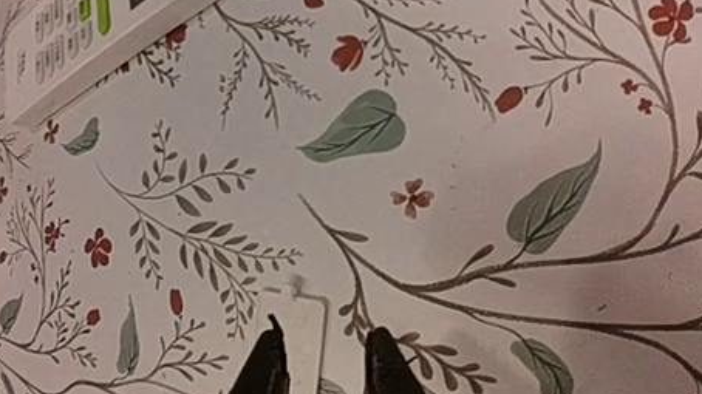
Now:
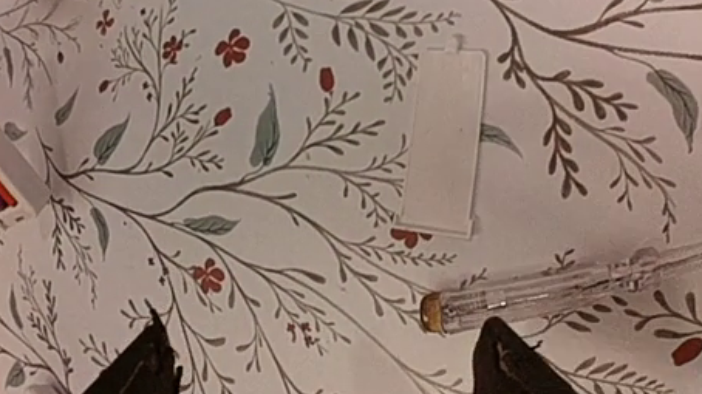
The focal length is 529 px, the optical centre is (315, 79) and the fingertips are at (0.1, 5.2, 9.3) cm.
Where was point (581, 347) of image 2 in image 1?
out of view
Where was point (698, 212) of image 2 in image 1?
out of view
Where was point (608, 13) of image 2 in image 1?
[471, 266]
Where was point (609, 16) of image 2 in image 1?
[472, 270]
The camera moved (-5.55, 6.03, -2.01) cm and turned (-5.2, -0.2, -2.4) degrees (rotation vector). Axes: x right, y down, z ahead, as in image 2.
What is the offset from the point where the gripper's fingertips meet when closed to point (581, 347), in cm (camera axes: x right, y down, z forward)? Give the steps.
Same point in image 1: out of view, so can't triangulate
Estimated depth: about 13.4 cm
Right of the camera: about 8.2 cm
Down from the camera: about 8.3 cm
From the fingertips = (right, down, depth) - fingertips = (8.2, 8.3, 13.4) - (0.1, 5.2, 9.3) = (8.1, 3.1, 4.1) cm
Between the fingers? no
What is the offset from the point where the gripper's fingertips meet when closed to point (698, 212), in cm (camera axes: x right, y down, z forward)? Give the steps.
Same point in image 1: out of view, so can't triangulate
Estimated depth: about 12.6 cm
Right of the camera: about 11.4 cm
Down from the camera: about 4.0 cm
From the fingertips = (right, down, depth) - fingertips = (11.4, 4.0, 12.6) - (0.1, 5.2, 9.3) = (11.3, -1.2, 3.3) cm
Between the fingers? no
